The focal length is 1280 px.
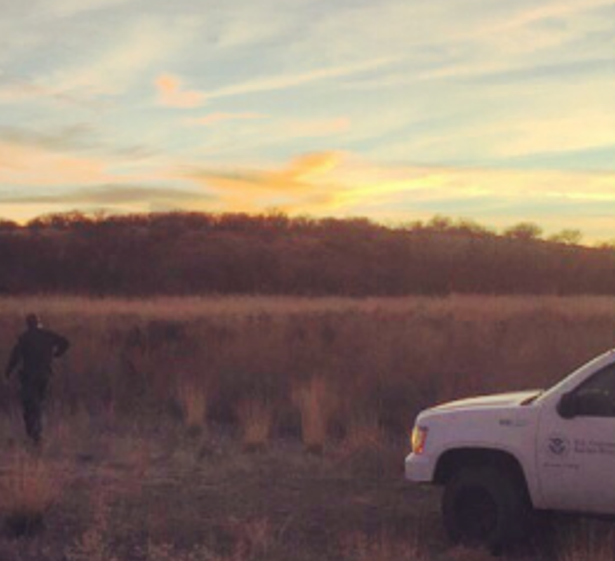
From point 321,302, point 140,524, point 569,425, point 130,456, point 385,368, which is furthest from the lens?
point 321,302

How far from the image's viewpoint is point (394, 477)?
52.4ft

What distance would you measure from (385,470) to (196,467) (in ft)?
8.10

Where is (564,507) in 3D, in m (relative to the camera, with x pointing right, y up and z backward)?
(2.15, -1.90, -10.72)

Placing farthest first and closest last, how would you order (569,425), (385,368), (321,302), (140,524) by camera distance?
(321,302)
(385,368)
(140,524)
(569,425)

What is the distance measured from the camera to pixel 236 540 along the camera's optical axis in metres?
12.0

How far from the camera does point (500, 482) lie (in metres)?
11.0

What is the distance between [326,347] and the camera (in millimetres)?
29053

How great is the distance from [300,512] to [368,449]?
4.10m

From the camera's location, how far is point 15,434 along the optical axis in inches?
783

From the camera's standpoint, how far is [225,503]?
1429cm

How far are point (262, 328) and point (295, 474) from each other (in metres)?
17.9

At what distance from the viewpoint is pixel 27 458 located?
1731cm

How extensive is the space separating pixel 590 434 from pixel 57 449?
9932mm

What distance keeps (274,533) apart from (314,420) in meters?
7.13

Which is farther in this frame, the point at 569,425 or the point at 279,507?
the point at 279,507

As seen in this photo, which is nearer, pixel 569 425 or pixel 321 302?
pixel 569 425

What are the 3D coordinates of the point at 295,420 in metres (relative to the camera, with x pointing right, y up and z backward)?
(-0.17, -2.26, -20.97)

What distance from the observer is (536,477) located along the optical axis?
1084 cm

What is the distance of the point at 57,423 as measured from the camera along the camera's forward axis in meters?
21.1

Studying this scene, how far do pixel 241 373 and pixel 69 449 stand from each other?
280 inches

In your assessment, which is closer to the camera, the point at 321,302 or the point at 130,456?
the point at 130,456

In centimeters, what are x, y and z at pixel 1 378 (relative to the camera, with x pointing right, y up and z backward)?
(-616, -196, -2656)
